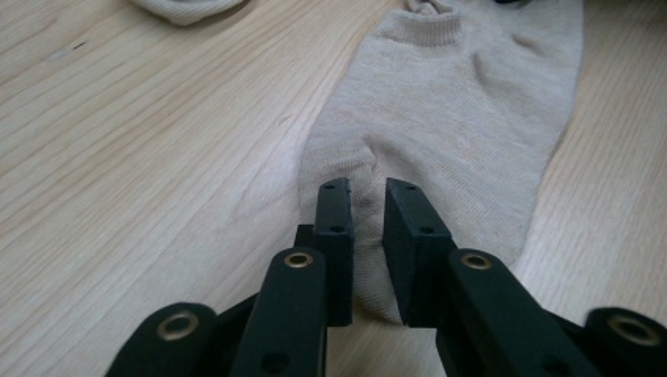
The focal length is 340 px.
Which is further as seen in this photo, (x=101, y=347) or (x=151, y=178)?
(x=151, y=178)

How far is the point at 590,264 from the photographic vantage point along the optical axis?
11.3 centimetres

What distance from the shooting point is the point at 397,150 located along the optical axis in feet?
0.35

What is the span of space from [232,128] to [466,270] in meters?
0.10

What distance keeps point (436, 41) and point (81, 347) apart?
0.17m

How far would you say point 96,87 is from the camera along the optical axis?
13.6 cm

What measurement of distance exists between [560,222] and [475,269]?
0.07 meters

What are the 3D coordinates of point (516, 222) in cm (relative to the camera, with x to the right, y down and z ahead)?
(6.1, 1.1, 11.4)

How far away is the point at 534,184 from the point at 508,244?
27 mm

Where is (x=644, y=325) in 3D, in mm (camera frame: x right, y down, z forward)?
(50, 22, 55)

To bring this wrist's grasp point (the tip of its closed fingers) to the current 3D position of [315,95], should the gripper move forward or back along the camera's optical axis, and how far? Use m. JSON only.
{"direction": "forward", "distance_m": 0.025}

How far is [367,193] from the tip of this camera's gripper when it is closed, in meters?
0.01

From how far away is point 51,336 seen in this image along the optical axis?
0.324 feet

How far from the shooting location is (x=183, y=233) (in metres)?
0.11

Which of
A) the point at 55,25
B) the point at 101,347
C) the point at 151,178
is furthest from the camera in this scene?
the point at 55,25

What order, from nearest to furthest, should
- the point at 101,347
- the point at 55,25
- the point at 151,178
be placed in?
the point at 101,347
the point at 151,178
the point at 55,25

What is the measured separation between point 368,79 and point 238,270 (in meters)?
0.09

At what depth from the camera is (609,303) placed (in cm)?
10.8

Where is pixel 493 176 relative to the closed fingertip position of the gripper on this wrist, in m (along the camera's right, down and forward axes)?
(0.047, -0.012, 0.007)

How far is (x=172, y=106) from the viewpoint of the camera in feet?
0.44

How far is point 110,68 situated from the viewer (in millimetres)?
141

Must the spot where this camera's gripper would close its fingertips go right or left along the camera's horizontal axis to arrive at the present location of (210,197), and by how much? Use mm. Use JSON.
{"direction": "left", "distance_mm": 53}

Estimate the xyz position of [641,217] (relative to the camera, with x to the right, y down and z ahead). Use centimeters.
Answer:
(10.9, 1.0, 12.0)

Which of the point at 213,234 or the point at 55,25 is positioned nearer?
the point at 213,234

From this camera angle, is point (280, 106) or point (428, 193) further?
point (280, 106)

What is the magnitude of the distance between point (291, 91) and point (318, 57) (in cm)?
2.2

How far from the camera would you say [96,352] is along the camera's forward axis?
98mm
